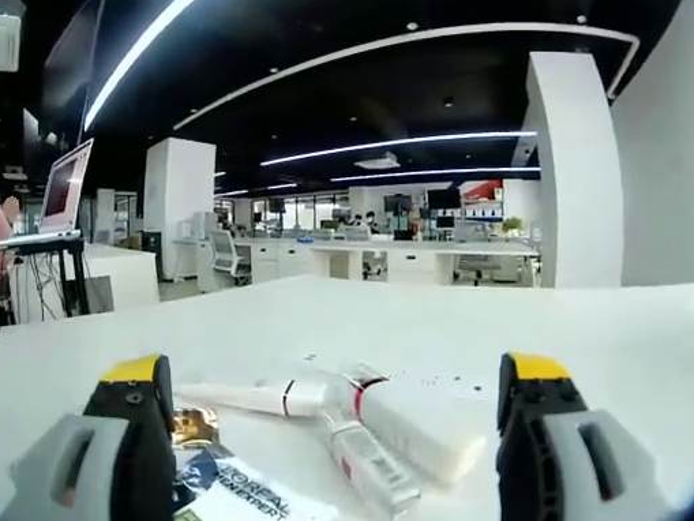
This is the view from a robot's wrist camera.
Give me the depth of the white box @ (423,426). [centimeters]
approx. 19 cm
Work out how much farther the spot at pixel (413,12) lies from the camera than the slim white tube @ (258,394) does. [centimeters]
approx. 143 cm
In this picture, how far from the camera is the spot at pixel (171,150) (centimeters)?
approx. 386 cm
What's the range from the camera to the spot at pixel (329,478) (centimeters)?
approx. 17 cm
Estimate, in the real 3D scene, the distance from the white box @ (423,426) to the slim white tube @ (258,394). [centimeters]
approx. 16 cm
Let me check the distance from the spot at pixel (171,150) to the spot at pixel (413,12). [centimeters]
approx. 414 cm
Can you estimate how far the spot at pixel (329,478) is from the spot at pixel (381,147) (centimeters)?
approx. 476 cm
